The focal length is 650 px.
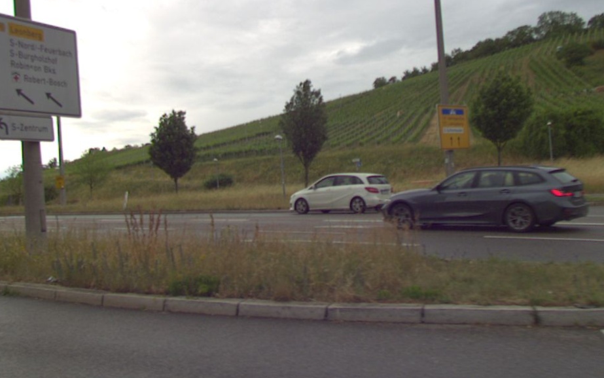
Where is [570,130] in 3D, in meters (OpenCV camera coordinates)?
(23.15, -5.03, 58.32)

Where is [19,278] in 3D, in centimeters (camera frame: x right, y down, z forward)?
(-452, 139, 1017)

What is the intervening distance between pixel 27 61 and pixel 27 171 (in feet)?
199

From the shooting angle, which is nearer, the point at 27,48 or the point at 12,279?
the point at 12,279

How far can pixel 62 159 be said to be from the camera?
46.7 metres

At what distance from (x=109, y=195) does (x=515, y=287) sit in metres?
74.1

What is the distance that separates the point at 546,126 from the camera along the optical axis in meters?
58.0

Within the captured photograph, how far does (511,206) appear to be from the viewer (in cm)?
1443

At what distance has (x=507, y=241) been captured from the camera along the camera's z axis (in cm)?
1318

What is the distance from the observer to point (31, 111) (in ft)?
40.1

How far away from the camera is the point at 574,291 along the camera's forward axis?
716 cm

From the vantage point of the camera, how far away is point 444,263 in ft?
31.1

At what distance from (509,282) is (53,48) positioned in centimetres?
975

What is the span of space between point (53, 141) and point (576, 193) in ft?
34.7

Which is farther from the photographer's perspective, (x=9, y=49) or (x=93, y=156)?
(x=93, y=156)

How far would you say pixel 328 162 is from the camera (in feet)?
231

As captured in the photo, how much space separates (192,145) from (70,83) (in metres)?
38.2

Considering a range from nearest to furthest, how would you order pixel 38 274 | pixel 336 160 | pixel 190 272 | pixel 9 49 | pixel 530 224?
pixel 190 272 → pixel 38 274 → pixel 9 49 → pixel 530 224 → pixel 336 160

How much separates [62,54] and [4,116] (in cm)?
204

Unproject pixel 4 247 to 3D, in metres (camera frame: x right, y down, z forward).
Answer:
(-6.13, 1.17, 13.06)

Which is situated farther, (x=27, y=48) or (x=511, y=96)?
(x=511, y=96)

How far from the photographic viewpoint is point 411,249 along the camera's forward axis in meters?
8.77

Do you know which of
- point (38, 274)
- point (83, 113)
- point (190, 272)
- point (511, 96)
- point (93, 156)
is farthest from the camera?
point (93, 156)
